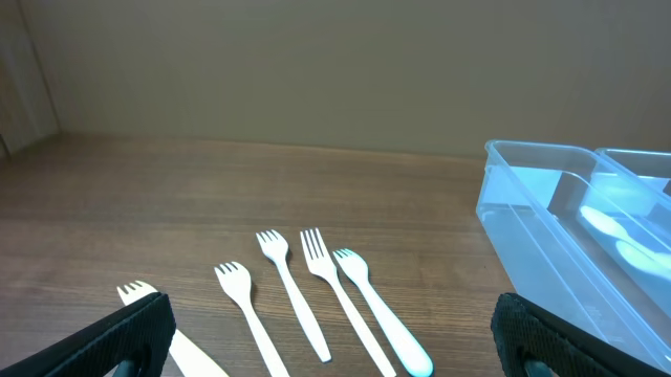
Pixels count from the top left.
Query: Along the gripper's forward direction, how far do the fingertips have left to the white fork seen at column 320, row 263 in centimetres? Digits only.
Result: 21.3
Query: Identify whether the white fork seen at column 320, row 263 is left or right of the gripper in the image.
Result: left
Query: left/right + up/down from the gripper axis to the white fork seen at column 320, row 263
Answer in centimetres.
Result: left 1.6, down 15.2
